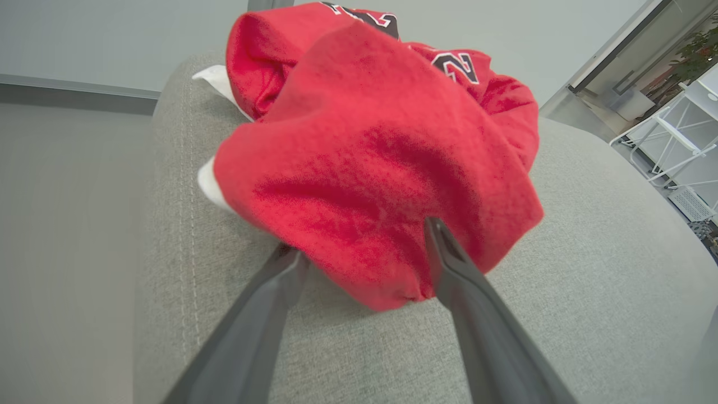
Operator: Which is further off, pixel (599, 115) or pixel (113, 325)?
Robot: Pixel (599, 115)
Operator: What depth would a depth sensor at the camera report for pixel (515, 17)? (in centimeters) A rough figure will do.
Robot: 69 cm
Operator: which one is more distant pixel (446, 361) or pixel (293, 164)
Robot: Pixel (446, 361)
